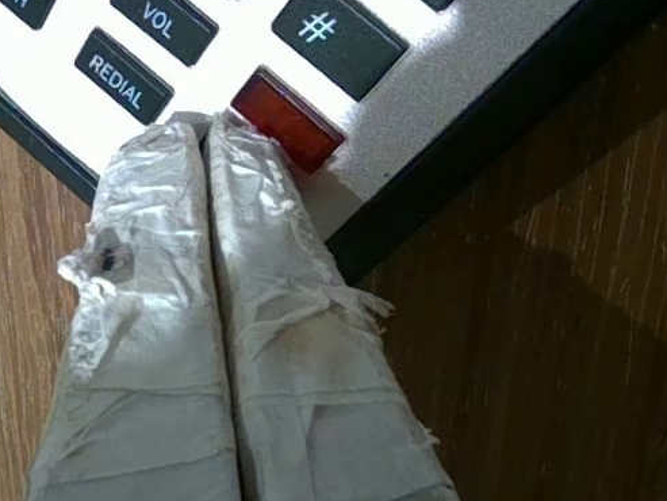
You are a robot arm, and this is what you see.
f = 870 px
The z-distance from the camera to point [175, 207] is 11 centimetres.
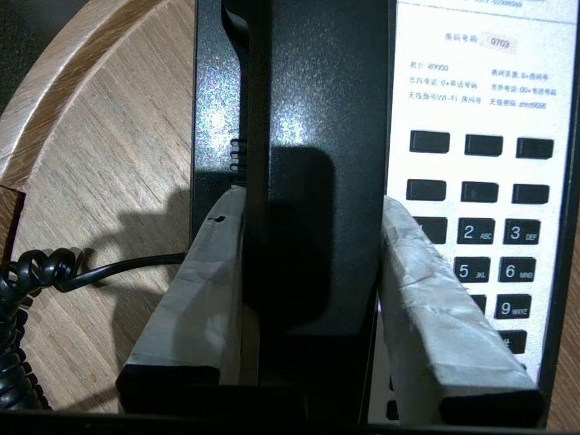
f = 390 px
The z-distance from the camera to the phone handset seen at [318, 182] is 9 centimetres.
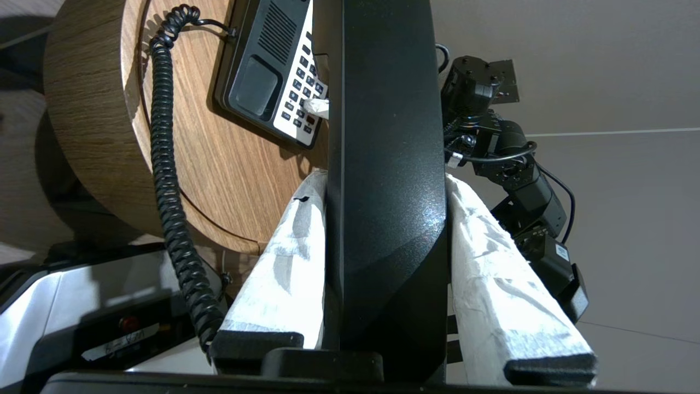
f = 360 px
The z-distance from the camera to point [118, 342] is 59 centimetres.
